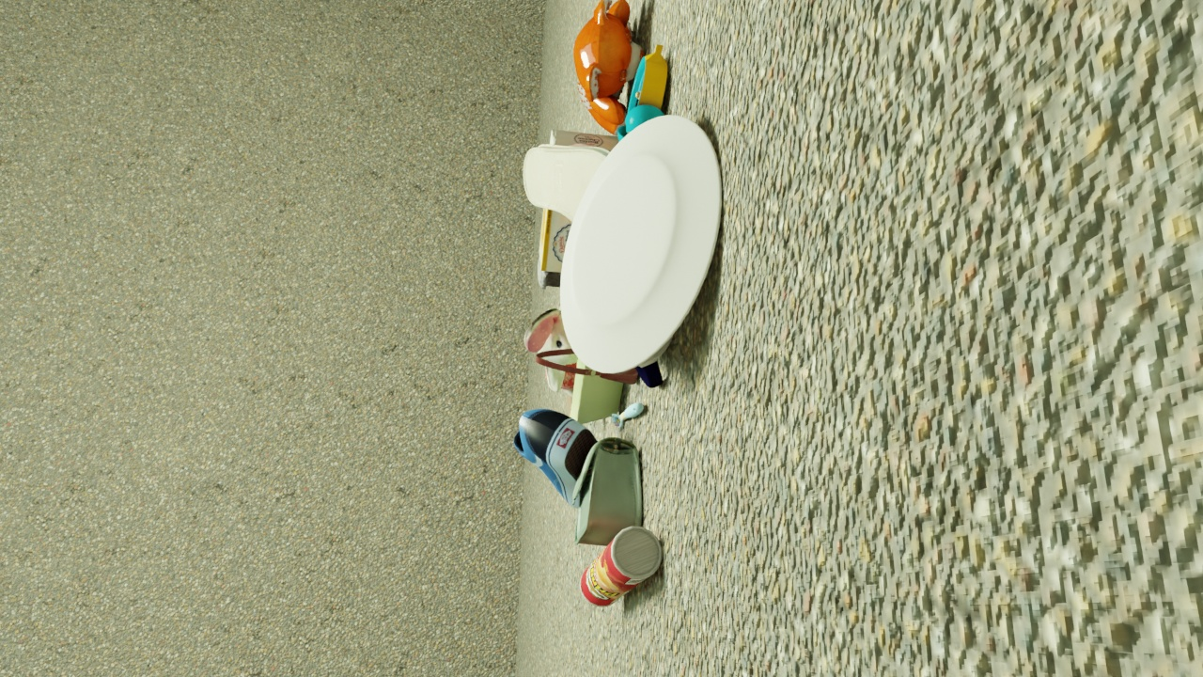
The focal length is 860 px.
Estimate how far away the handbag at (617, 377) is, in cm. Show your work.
Edge pixels: (539, 352), (638, 379)
Actual span parallel to the image plane ≈ 12.1 cm
Span in the image = √((638 − 539)² + (379 − 352)²) = 103 px
Distance from the camera = focal length × actual span / span in the image = 860 × 12.1 / 103 = 101.0 cm
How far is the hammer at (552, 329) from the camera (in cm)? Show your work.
Edge pixels: (541, 253), (559, 390)
Actual span parallel to the image plane ≈ 21.3 cm
Span in the image = √((559 − 541)² + (390 − 253)²) = 138 px
Distance from the camera = focal length × actual span / span in the image = 860 × 21.3 / 138 = 132.7 cm
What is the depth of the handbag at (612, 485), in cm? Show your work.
Edge pixels: (606, 438), (605, 545)
Actual span parallel to the image plane ≈ 12.3 cm
Span in the image = √((606 − 605)² + (545 − 438)²) = 107 px
Distance from the camera = focal length × actual span / span in the image = 860 × 12.3 / 107 = 98.9 cm
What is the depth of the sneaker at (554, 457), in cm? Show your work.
Edge pixels: (514, 436), (579, 503)
Actual span parallel to the image plane ≈ 12.0 cm
Span in the image = √((579 − 514)² + (503 − 436)²) = 93 px
Distance from the camera = focal length × actual span / span in the image = 860 × 12.0 / 93 = 111.0 cm
